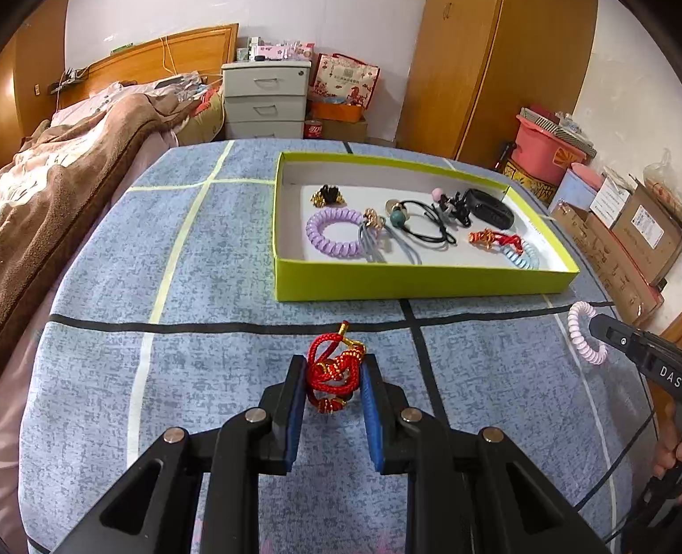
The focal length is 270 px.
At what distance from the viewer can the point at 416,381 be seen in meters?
0.136

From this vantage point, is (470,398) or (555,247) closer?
(470,398)

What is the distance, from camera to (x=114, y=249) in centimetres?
16.2

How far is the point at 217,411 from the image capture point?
0.353 feet

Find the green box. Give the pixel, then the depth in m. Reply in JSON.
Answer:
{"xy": [425, 282], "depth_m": 0.162}

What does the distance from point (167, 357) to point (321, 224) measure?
145mm

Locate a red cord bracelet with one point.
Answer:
(334, 373)

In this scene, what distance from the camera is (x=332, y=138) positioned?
1.440m

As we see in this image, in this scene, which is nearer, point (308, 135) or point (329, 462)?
point (329, 462)

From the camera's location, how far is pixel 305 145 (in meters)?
0.325

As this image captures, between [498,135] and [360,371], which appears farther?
[498,135]

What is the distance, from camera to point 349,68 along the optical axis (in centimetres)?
118.5

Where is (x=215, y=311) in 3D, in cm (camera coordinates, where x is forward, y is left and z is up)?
(14.4, 7.2, -1.9)

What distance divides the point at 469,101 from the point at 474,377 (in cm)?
108.4

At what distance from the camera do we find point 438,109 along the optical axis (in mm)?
1040

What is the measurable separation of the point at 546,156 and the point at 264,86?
3.922 ft

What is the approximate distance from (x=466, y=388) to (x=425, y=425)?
0.082 m

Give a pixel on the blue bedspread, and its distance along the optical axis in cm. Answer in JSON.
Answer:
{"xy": [203, 364], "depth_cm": 12.2}

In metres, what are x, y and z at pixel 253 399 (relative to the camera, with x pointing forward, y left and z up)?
(0.116, 0.042, -0.058)

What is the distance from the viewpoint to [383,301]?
0.558ft

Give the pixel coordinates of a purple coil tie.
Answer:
(334, 234)
